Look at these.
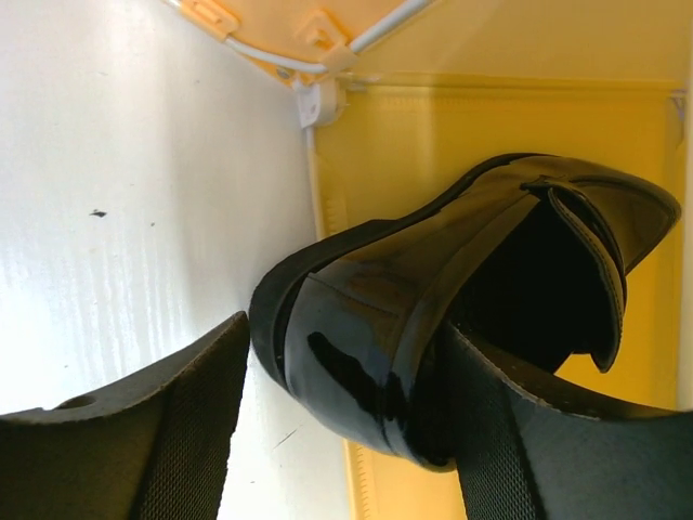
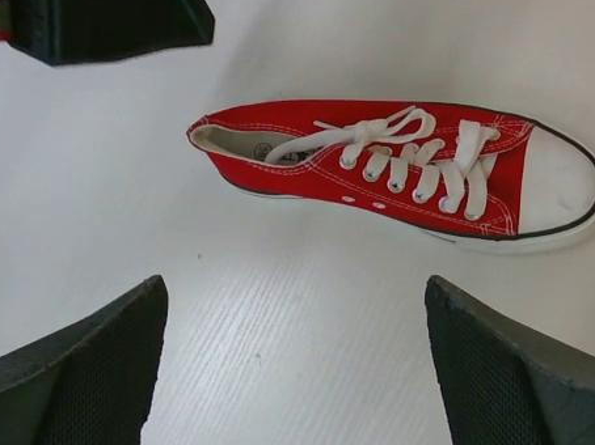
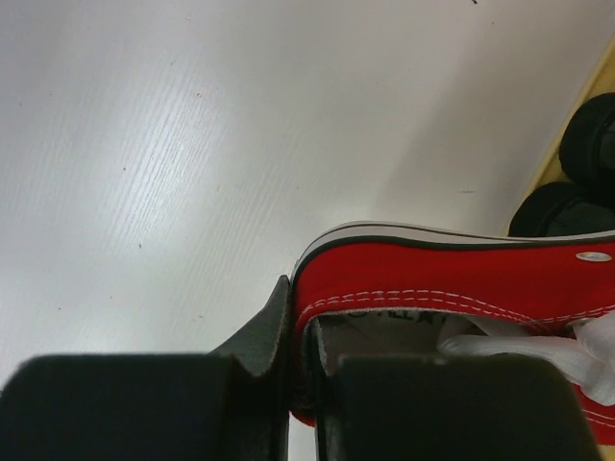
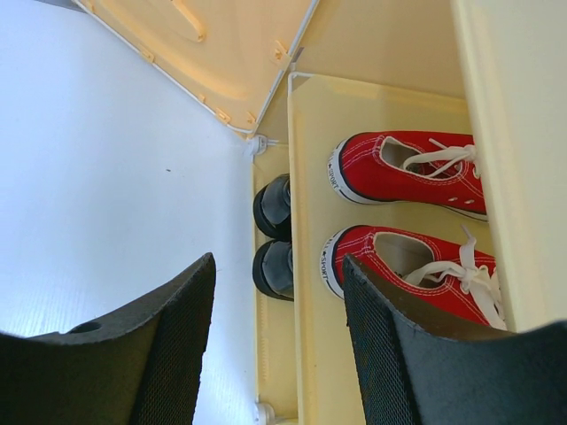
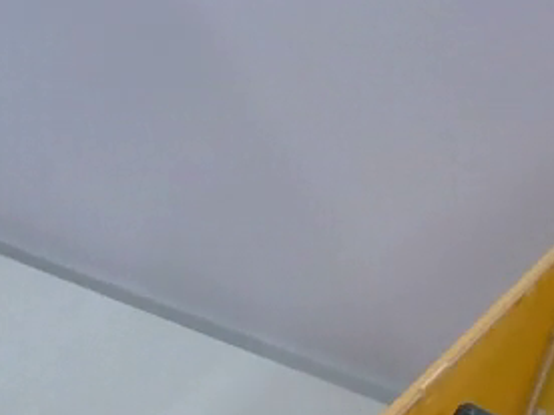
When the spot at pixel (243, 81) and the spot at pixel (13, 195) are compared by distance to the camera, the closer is the spot at pixel (243, 81).
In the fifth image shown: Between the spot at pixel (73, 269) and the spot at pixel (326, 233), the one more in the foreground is the spot at pixel (326, 233).
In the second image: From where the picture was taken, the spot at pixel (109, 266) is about 38.9 cm away.
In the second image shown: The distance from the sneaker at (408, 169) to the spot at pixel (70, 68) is 30.5 cm.
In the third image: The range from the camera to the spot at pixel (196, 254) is 32.6 cm.
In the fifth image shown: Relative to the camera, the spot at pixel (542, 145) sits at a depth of 62.0 cm.
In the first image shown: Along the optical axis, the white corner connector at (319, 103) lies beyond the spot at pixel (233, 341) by 6.8 cm.
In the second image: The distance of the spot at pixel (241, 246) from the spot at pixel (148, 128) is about 12.3 cm.
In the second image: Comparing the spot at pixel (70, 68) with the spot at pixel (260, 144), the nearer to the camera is the spot at pixel (260, 144).
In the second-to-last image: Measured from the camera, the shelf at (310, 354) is 27.2 cm away.
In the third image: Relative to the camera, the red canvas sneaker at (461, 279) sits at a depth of 11.4 cm.
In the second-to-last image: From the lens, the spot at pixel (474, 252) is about 28.4 cm away.
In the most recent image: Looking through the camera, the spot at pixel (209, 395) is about 77.5 cm away.
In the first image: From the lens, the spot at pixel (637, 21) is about 31.2 cm away.
